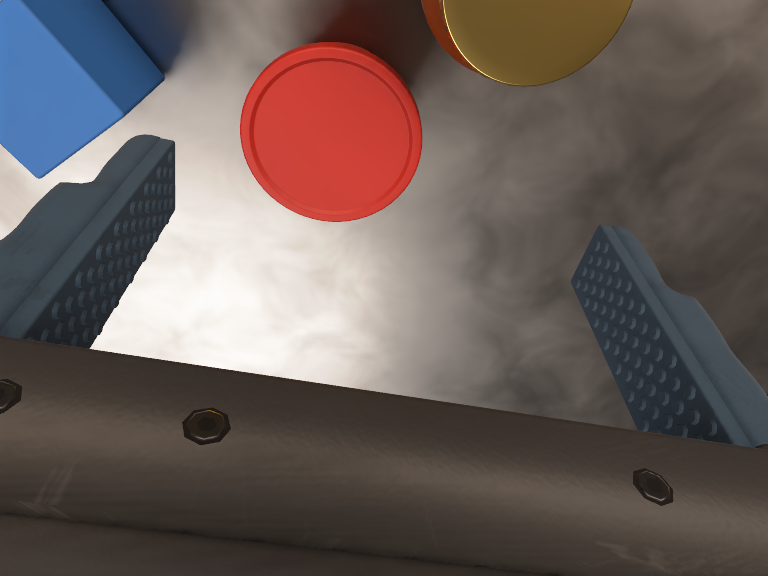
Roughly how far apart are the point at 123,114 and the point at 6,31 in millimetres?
56

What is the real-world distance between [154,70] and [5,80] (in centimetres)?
7.6

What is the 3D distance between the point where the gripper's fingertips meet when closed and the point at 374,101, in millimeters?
150

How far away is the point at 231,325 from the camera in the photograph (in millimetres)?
438

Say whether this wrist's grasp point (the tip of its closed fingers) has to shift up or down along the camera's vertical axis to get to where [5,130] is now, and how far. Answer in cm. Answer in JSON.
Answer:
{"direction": "up", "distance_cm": 5.9}

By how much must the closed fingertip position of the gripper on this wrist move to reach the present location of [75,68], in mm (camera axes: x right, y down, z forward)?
(-144, -82, 111)

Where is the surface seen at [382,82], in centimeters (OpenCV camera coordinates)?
(-0.1, -10.0, 27.7)

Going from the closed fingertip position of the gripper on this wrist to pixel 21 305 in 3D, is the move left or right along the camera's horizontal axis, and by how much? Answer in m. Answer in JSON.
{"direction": "left", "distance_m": 0.056}

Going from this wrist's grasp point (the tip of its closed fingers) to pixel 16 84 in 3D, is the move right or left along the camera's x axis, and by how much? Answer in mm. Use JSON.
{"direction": "left", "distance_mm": 174}

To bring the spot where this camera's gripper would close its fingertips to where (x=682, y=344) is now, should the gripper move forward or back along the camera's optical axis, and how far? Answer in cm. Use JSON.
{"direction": "back", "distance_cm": 3.8}

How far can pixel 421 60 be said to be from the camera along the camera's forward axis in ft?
1.055

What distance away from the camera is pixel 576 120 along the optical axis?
0.341 metres

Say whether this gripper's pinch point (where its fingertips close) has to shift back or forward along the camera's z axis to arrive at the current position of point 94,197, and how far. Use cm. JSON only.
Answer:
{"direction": "back", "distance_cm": 4.2}

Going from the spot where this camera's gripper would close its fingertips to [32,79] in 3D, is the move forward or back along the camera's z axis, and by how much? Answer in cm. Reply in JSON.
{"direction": "forward", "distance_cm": 11.4}

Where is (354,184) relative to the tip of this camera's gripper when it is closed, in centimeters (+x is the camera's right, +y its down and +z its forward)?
(-1.7, -3.7, 15.7)

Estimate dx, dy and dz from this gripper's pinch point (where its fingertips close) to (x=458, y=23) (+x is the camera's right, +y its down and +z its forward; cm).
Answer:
(2.7, -8.3, 6.6)

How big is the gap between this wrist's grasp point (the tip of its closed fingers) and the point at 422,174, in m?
0.219

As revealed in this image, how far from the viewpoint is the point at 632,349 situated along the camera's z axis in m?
0.127

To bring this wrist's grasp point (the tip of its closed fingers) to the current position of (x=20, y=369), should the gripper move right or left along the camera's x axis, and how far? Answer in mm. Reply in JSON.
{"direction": "left", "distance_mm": 40}

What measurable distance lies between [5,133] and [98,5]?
0.083 m
